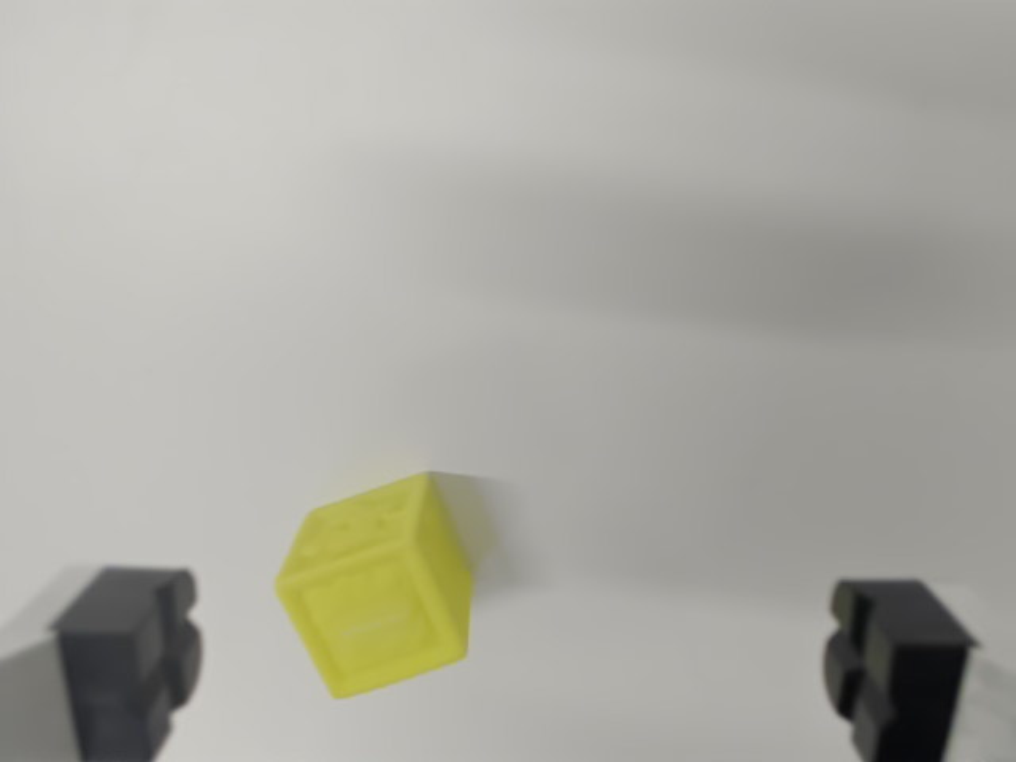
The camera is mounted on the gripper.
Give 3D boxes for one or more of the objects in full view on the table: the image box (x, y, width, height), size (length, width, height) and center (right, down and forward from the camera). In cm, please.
1. yellow cube: [276, 473, 195, 224], [5.8, 5.7, 5.2], [-4.8, 7.7, 31.7] cm

